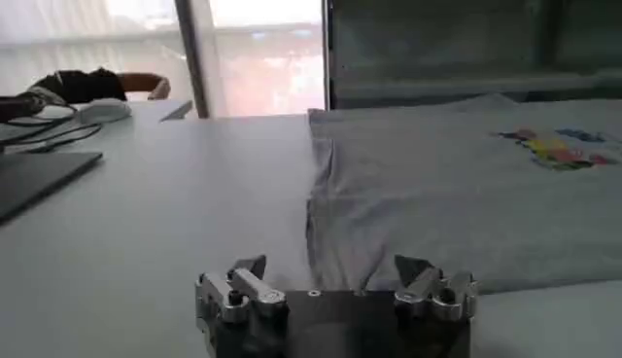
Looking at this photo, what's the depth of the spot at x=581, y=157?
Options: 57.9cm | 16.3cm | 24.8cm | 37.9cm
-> 37.9cm
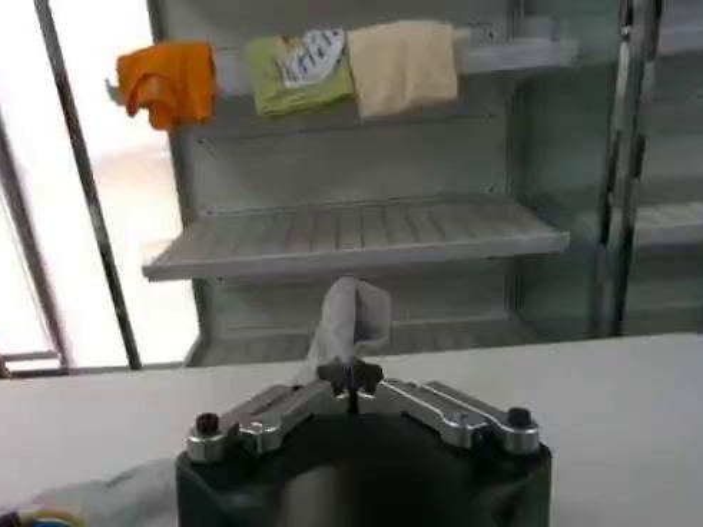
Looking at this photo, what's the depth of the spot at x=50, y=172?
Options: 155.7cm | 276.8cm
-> 155.7cm
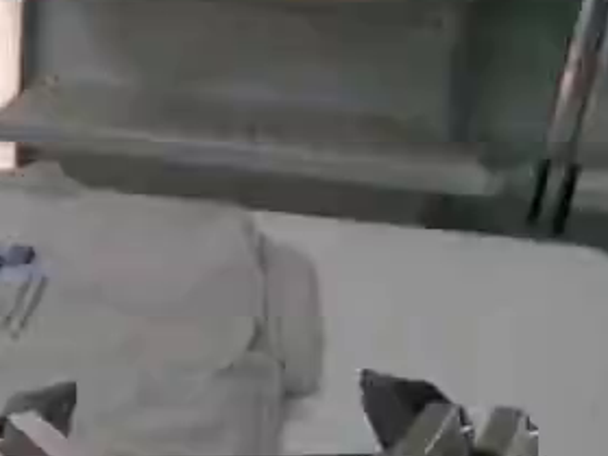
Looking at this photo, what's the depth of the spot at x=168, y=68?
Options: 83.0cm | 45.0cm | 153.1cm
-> 153.1cm
